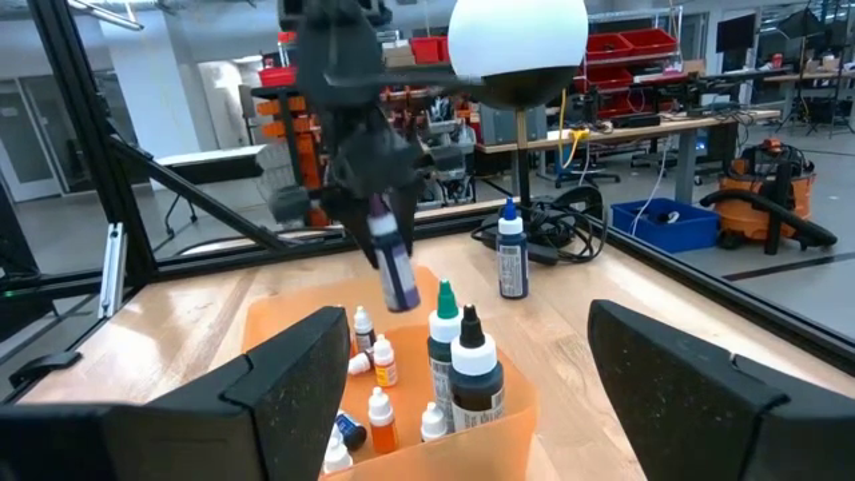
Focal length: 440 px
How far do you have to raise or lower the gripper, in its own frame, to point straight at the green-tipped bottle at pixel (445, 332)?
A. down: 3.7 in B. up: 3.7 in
A.
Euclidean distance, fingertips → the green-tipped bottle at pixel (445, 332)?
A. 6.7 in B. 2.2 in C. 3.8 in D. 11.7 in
A.
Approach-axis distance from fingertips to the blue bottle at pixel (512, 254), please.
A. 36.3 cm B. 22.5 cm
A.
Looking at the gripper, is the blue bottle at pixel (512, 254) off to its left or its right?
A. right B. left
A.
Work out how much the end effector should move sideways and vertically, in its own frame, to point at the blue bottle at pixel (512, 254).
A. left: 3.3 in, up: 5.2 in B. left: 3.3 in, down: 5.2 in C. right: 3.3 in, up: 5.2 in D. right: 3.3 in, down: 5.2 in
D.
